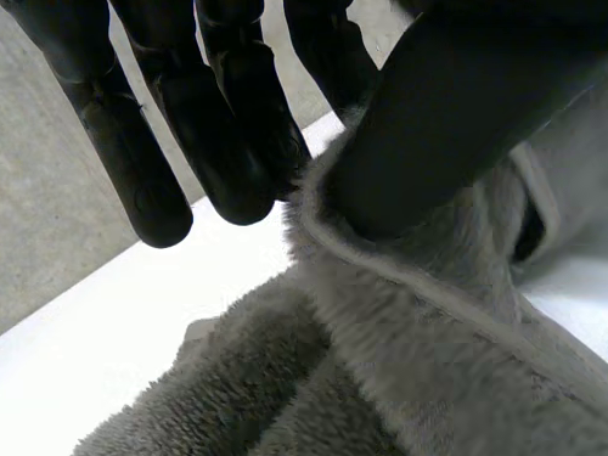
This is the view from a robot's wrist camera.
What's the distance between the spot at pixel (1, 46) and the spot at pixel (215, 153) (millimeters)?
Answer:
582 mm
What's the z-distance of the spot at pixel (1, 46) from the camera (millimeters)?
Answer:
563 mm
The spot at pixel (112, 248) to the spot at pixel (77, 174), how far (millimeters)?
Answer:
110 mm
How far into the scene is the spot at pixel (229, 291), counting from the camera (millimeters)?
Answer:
415 mm
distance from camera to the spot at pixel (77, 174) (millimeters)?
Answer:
623 mm
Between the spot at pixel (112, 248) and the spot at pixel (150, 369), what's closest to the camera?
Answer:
the spot at pixel (150, 369)
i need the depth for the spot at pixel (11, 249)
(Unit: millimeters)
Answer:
590 mm
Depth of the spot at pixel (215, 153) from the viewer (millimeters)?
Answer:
132 mm
